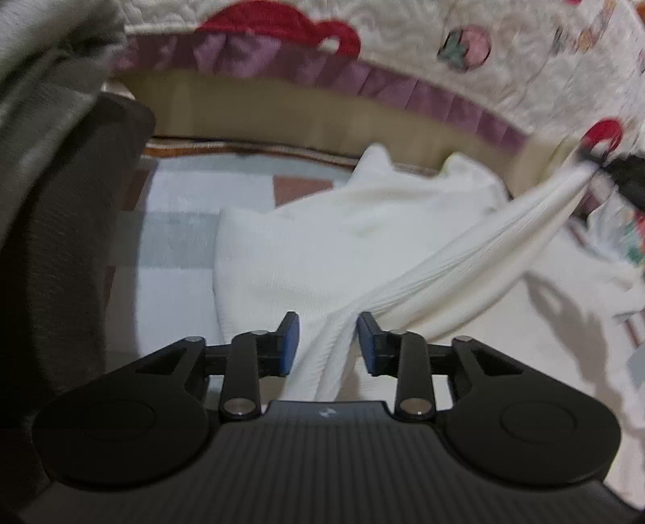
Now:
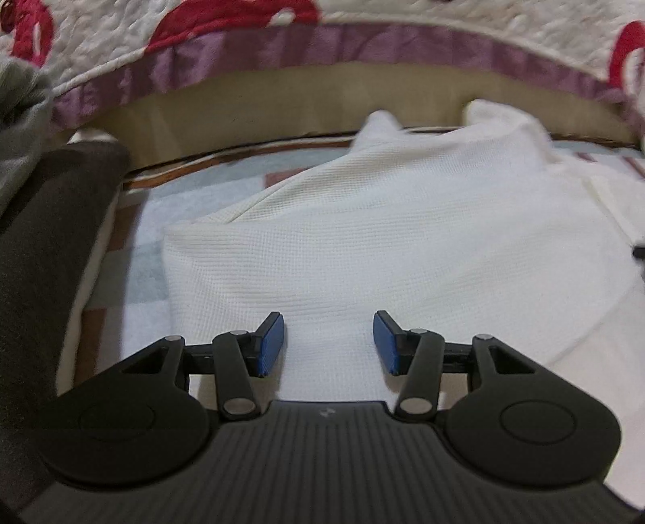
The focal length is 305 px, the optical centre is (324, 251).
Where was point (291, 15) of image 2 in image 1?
[337, 44]
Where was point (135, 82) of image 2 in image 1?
[176, 53]
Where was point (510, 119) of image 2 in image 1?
[480, 177]
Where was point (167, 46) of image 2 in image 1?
[220, 32]
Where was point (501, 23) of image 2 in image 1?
[497, 99]
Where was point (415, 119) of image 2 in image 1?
[402, 157]
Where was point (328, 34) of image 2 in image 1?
[358, 70]
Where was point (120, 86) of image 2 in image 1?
[161, 51]
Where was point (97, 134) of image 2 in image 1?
[122, 89]
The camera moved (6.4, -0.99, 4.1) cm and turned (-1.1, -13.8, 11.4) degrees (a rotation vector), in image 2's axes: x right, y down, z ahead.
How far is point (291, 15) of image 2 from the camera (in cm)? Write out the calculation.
In image 1: (337, 44)
Lens distortion: too large to triangulate
Estimated depth ~ 21.9 cm
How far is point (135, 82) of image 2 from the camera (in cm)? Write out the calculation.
In image 1: (176, 53)
Lens distortion: too large to triangulate
Estimated depth ~ 23.3 cm
